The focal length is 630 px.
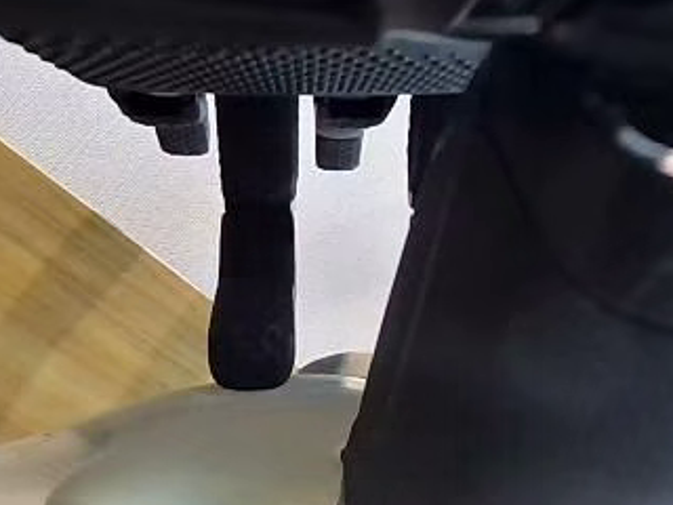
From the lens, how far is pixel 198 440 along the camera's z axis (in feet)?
0.452

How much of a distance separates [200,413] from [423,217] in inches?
3.59

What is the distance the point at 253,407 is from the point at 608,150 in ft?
0.328

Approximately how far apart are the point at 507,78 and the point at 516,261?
16mm

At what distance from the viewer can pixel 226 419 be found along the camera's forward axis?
0.135 m

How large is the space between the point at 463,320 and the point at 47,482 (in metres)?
0.122

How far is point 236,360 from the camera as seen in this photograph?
122 millimetres

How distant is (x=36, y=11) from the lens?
0.058m

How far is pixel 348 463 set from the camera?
7.7 centimetres

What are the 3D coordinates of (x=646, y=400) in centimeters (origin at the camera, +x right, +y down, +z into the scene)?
(2.6, 1.2, 5.4)

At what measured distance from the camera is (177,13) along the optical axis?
57 millimetres

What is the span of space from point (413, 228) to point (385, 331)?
1.2 cm

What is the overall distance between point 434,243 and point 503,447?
20 mm

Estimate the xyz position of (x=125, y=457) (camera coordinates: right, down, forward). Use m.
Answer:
(-0.048, 0.046, 0.143)

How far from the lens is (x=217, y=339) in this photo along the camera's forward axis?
0.125 meters

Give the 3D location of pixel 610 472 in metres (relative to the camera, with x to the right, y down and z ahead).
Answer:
(0.025, 0.020, 0.058)

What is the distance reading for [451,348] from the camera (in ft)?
0.201

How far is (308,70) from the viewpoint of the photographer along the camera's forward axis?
0.068 metres
